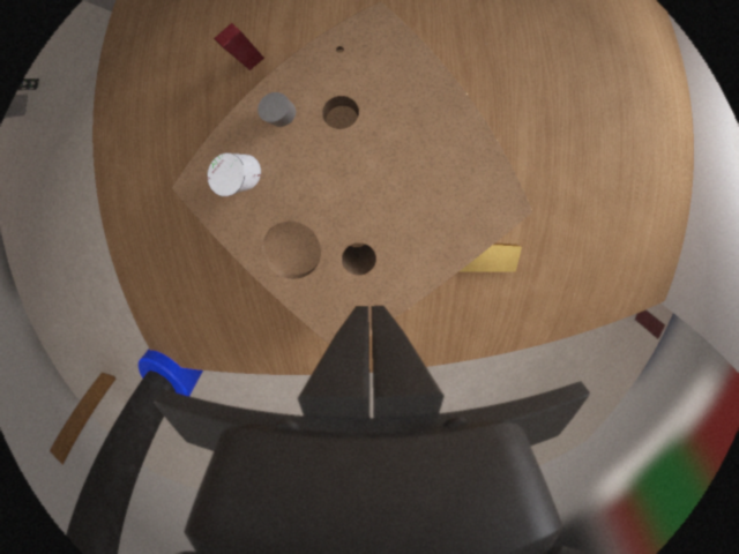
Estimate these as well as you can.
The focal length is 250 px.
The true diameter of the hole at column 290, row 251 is 4cm.
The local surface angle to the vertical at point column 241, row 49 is 0 deg.
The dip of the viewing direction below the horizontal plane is 65 deg.
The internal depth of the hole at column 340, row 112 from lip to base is 2cm.
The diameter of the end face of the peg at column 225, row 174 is 2cm.
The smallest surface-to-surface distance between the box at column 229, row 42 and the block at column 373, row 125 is 4cm.
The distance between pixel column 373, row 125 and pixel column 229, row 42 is 11cm.
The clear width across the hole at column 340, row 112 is 2cm.
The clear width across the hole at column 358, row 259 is 2cm.
